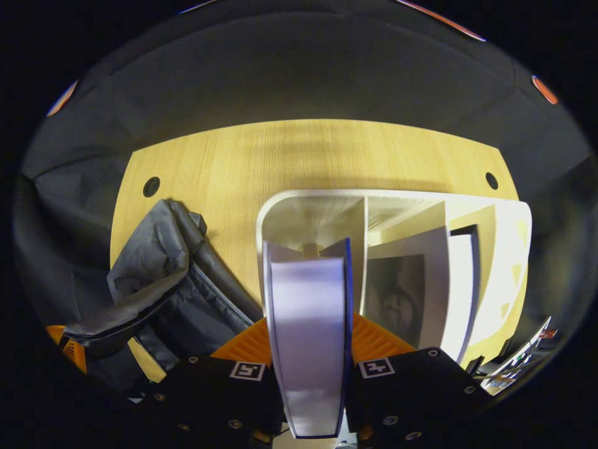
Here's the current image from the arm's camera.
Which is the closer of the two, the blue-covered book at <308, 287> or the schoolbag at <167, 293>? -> The blue-covered book.
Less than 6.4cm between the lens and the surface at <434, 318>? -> no
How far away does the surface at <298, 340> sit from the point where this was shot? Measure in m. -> Depth: 0.080m.
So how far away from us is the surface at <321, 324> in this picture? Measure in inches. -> Around 3.3in.
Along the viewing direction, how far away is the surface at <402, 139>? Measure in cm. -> Looks like 37.0cm.
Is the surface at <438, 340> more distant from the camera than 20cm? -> no
